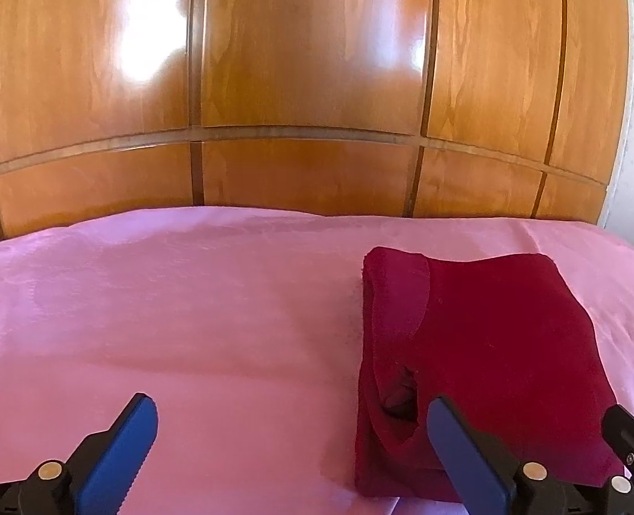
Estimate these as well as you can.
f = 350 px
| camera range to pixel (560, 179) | 70.2 cm |
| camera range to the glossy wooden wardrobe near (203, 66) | 43.5 cm |
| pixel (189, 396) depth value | 21.2 cm |
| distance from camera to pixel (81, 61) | 36.9 cm |
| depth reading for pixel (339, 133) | 53.8 cm |
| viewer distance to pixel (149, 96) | 43.1 cm |
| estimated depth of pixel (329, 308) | 30.7 cm |
